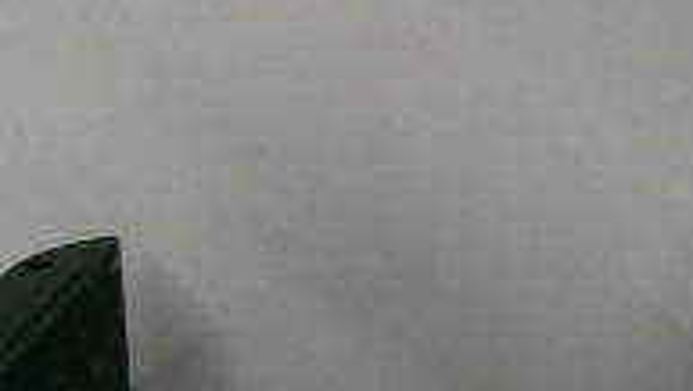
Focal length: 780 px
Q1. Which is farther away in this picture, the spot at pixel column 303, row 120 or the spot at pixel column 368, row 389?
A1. The spot at pixel column 303, row 120, it's more distant.

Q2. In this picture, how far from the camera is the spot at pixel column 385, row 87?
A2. That's 12.5cm.

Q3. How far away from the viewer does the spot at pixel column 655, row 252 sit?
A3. About 11.0cm from the camera.

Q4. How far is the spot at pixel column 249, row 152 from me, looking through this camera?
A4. It's roughly 12.0cm from the lens.

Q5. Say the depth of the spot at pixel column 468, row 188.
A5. The depth is 11.6cm.

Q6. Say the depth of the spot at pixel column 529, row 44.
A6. 13.0cm from the camera.

